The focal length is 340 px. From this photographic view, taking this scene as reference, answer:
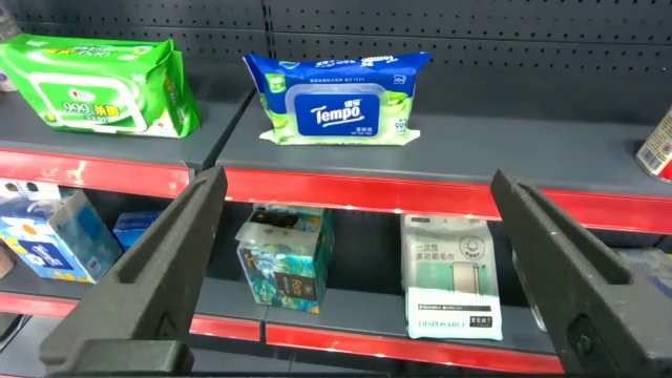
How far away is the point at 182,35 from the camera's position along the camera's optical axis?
2.077 ft

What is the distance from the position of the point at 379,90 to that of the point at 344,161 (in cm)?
9.0

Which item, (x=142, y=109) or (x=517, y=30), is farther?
(x=517, y=30)

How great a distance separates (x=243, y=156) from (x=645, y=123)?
54.7 cm

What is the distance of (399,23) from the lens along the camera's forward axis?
1.892 ft

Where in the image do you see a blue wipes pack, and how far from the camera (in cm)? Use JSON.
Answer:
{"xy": [338, 100], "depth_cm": 39.0}

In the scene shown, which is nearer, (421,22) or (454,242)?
(421,22)

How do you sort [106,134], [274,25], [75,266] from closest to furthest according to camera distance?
[106,134], [274,25], [75,266]

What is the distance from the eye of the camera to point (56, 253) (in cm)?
81.4

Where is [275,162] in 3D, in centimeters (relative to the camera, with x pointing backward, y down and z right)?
(-41.6, -3.8, -7.0)

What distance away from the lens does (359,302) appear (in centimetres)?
72.6

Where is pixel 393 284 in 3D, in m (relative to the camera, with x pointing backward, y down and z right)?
(-0.761, 0.201, 0.132)

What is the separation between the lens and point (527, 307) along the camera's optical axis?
2.323 ft

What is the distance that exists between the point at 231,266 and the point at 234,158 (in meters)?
0.46

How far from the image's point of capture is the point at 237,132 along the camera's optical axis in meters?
0.47

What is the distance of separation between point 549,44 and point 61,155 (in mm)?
757

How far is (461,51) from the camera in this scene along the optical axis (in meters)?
0.59

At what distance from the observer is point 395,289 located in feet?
2.47
